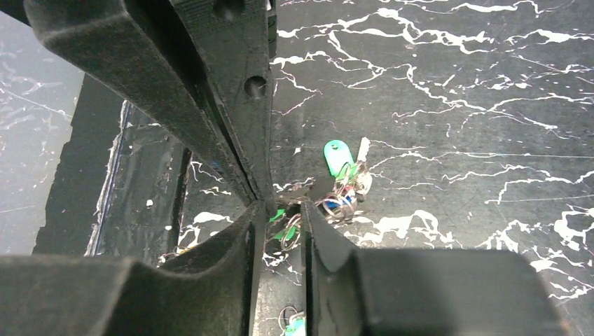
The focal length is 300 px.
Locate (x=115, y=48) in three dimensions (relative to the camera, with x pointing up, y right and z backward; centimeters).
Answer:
(3.0, -4.5, -7.4)

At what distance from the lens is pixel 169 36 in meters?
0.088

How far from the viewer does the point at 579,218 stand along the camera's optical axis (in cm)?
24.3

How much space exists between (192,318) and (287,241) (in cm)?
19.6

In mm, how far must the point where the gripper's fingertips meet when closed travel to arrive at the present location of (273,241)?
110

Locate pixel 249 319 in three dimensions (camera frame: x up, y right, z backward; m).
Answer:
(-0.050, -0.016, -0.103)

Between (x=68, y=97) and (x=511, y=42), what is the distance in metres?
0.447

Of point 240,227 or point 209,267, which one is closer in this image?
point 209,267

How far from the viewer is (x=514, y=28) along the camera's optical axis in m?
0.300

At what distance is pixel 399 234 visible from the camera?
0.811ft

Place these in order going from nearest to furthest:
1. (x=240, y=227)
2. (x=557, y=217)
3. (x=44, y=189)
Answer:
(x=240, y=227), (x=557, y=217), (x=44, y=189)

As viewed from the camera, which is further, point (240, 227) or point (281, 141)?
point (281, 141)

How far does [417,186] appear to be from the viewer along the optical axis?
0.258 meters

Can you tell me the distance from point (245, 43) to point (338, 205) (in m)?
0.183

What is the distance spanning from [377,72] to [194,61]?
0.234 meters

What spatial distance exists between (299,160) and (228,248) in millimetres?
189

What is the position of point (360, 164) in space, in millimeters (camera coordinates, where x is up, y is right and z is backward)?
(5, 55, -266)

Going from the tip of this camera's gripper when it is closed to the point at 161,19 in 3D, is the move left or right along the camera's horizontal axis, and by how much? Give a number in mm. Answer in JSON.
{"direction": "left", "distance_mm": 30}

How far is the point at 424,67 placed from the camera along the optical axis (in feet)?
0.961

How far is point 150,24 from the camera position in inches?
3.05

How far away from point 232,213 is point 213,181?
0.035 meters

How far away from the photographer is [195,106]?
0.102 metres

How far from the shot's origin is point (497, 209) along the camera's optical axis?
249 mm

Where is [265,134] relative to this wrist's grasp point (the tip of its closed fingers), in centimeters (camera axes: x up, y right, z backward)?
(3.2, -0.5, 2.9)

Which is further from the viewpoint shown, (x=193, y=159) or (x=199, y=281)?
(x=193, y=159)

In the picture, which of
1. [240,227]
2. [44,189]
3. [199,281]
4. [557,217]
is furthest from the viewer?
[44,189]

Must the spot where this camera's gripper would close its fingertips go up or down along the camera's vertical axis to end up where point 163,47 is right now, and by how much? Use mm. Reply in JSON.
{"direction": "up", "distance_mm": 52}
